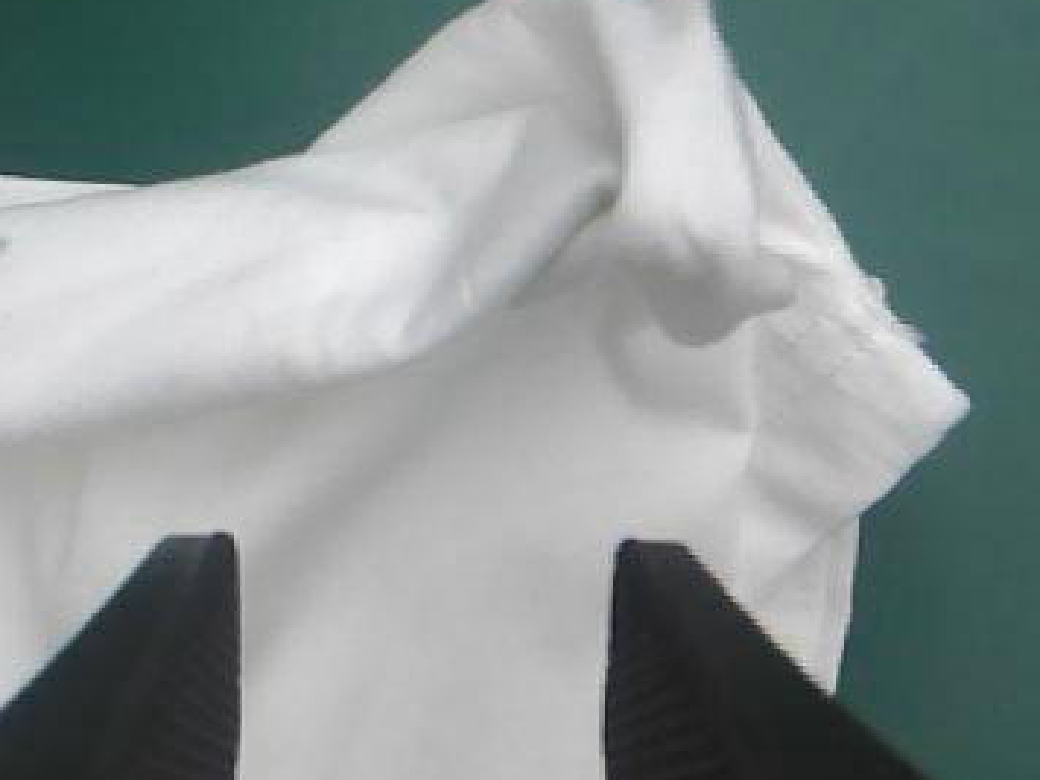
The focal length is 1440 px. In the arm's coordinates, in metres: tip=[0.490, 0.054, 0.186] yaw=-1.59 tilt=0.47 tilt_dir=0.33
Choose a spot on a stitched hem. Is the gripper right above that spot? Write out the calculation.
Stitched hem: at (848, 334)
Where the gripper would land: (522, 530)
Offset right in the image ≈ 0.047 m
Offset up in the image ≈ 0.030 m
Image right, in the arm's axes = (cos(yaw), sin(yaw)) = (cos(-1.59), sin(-1.59)) = (-0.019, -1.000)
Image up, in the arm's axes = (-sin(yaw), cos(yaw)) = (1.000, -0.019)
Move = offset right × image right + offset up × image up = 0.047 × (-0.019, -1.000) + 0.030 × (1.000, -0.019) = (0.029, -0.048) m
Goal = tip + move = (0.490, 0.054) + (0.029, -0.048) = (0.519, 0.006) m
Length of the move = √(0.029² + (-0.048)²) = 0.056 m
Lined up (within 0.02 m)? 0.056 ≥ 0.02, so no
